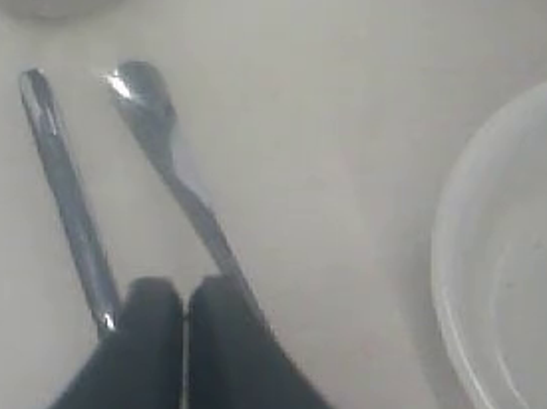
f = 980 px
Depth comparison of the point at x=142, y=322 and the point at x=112, y=116: the farther is the point at x=112, y=116.
From the viewpoint, the point at x=315, y=72 is farther than the point at x=546, y=147 by approximately 2.0 inches.
The distance between the lens and the point at x=448, y=30 is 13.9 inches.
The distance between the lens and the point at x=428, y=151 is 13.2 inches.
Straight-line distance, the point at x=546, y=147 to the point at x=112, y=116: 5.5 inches.
In camera coordinates, the point at x=247, y=4 has a depth of 13.9 inches.
